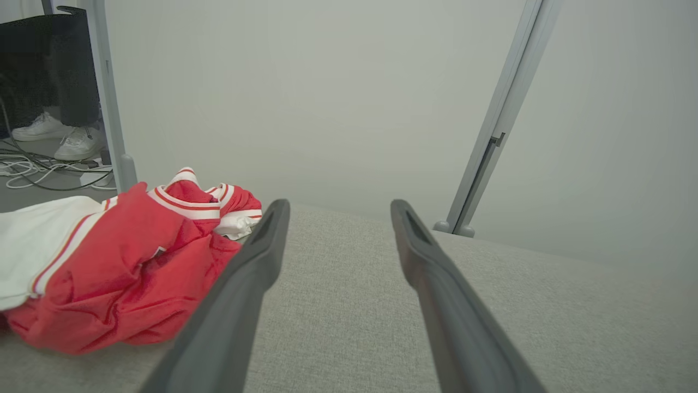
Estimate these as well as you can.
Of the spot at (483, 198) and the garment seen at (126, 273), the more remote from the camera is the spot at (483, 198).
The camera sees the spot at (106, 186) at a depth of 41.9 in.
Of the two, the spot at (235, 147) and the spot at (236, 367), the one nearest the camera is the spot at (236, 367).
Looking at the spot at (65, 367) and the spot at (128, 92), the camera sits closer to the spot at (65, 367).
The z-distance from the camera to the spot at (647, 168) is 23.7 in.
